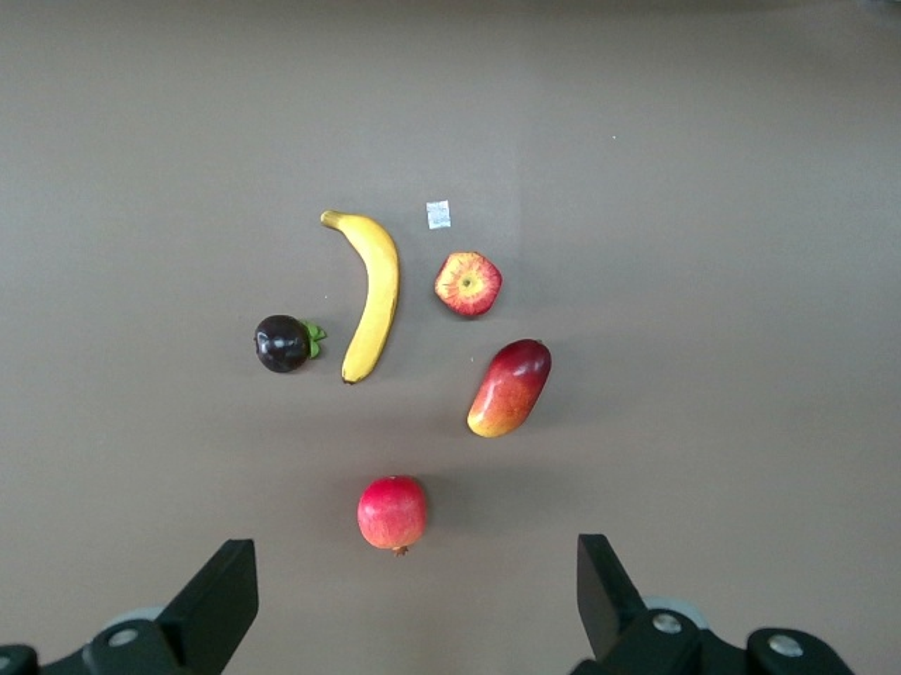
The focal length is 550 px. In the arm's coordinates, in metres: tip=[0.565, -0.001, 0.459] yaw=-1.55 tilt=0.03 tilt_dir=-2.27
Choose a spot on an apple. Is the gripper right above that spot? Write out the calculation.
Apple: at (468, 281)
Where the gripper would land: (436, 353)
Error right in the image ≈ 0.035 m
Error up in the image ≈ 0.081 m
Image right, in the arm's axes = (cos(yaw), sin(yaw)) = (cos(-1.55), sin(-1.55)) = (0.021, -1.000)
Image up, in the arm's axes = (-sin(yaw), cos(yaw)) = (1.000, 0.021)
Move = error right * image right + error up * image up = 0.035 * (0.021, -1.000) + 0.081 * (1.000, 0.021) = (0.082, -0.033) m
Goal = tip + move = (0.565, -0.001) + (0.082, -0.033) = (0.647, -0.034) m
Length of the move = sqrt(0.082^2 + (-0.033)^2) = 0.088 m
Lined up (within 0.02 m)? 0.088 >= 0.02, so no
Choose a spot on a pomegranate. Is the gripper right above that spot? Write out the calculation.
Pomegranate: at (392, 502)
Where the gripper would land: (436, 353)
Error right in the image ≈ -0.051 m
Error up in the image ≈ -0.154 m
Image right, in the arm's axes = (cos(yaw), sin(yaw)) = (cos(-1.55), sin(-1.55)) = (0.021, -1.000)
Image up, in the arm's axes = (-sin(yaw), cos(yaw)) = (1.000, 0.021)
Move = error right * image right + error up * image up = -0.051 * (0.021, -1.000) + (-0.154) * (1.000, 0.021) = (-0.155, 0.048) m
Goal = tip + move = (0.565, -0.001) + (-0.155, 0.048) = (0.410, 0.047) m
Length of the move = sqrt((-0.155)^2 + 0.048^2) = 0.162 m
Lined up (within 0.02 m)? 0.162 >= 0.02, so no
